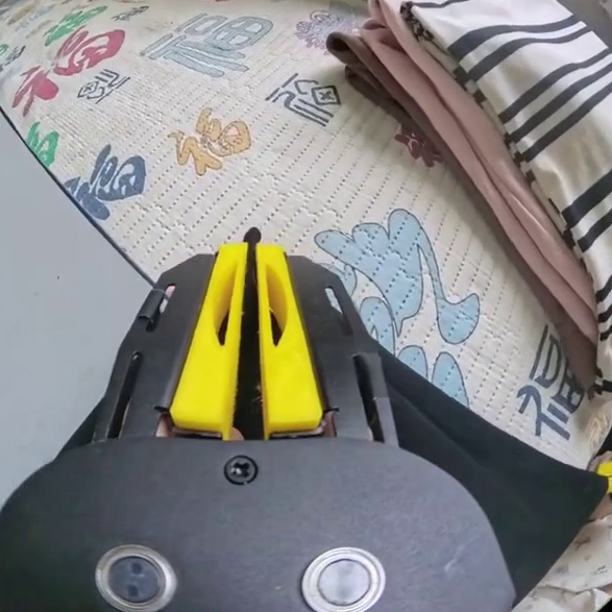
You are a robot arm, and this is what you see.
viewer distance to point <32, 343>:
21.3 centimetres
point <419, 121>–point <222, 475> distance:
36.0 centimetres
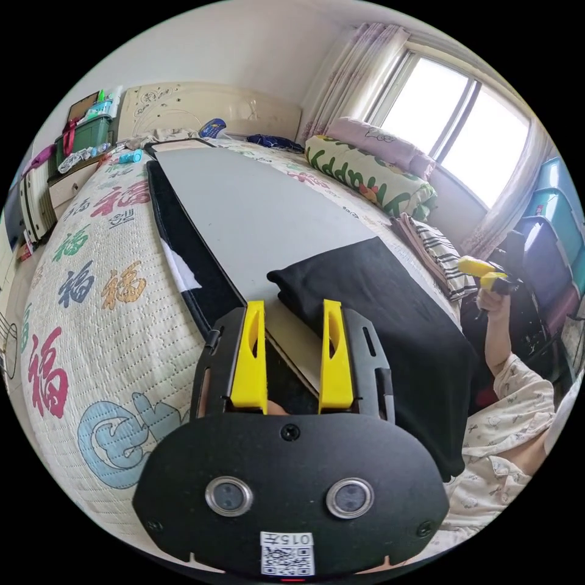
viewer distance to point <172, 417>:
13.4 centimetres
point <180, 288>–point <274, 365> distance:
18.0 centimetres
